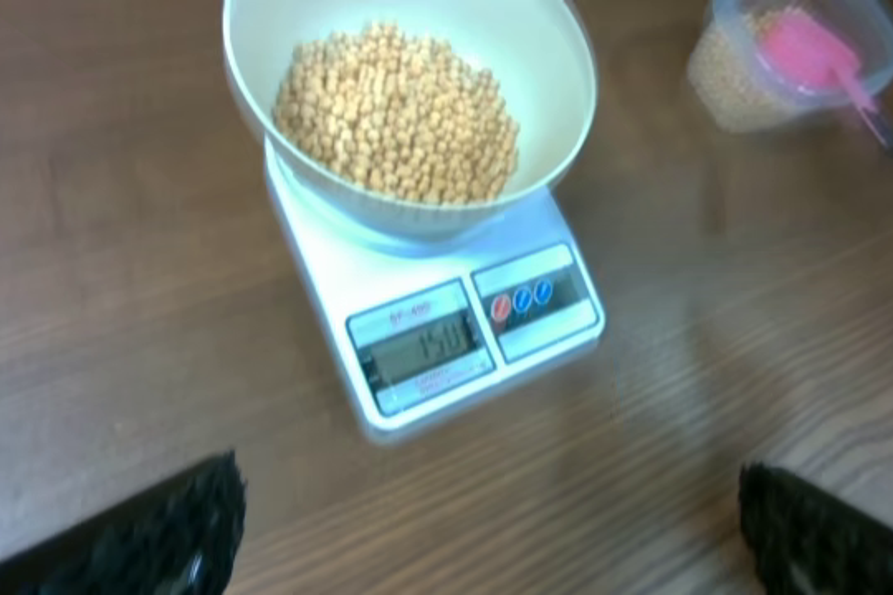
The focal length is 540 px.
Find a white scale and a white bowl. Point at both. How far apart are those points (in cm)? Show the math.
White scale: at (462, 314), depth: about 29.3 cm
White bowl: at (516, 35), depth: about 29.4 cm
Offset across the image: about 15.7 cm
Depth offset = 29.4 - 29.3 = 0.1 cm
Total distance = sqrt(offset across the image^2 + depth offset^2) = sqrt(15.7^2 + 0.1^2) = 15.7 cm
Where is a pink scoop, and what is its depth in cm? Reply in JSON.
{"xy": [807, 55], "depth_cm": 38.5}
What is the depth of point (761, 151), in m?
0.44
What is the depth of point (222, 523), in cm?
8.8
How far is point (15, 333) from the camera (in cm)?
24.5
